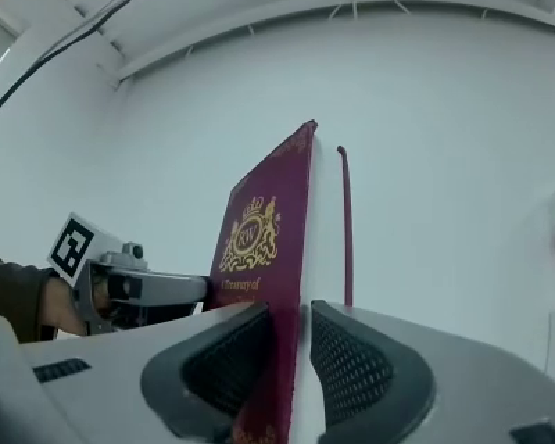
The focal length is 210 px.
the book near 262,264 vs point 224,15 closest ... the book near 262,264
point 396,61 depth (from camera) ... 0.821 m
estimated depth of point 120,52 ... 1.284 m
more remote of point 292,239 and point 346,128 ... point 346,128
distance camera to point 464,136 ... 0.671 m
